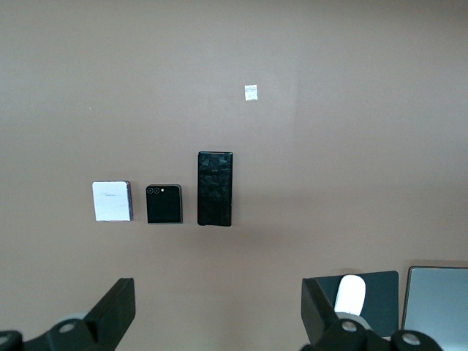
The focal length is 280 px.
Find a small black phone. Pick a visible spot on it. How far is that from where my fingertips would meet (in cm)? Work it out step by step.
Where the fingertips would meet: at (218, 285), depth: about 16.4 cm
Small black phone: at (215, 164), depth: about 58.7 cm
Ahead = object depth - fingertip depth = 58.7 - 16.4 = 42.3 cm
Right of the fingertips: about -3.3 cm
Down from the fingertips: about -9.1 cm
Distance = sqrt(ahead^2 + right^2 + down^2) = sqrt(42.3^2 + (-3.3)^2 + (-9.1)^2) = 43.4 cm
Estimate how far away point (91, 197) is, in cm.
60.8
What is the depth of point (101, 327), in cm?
11.5
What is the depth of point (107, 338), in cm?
11.9
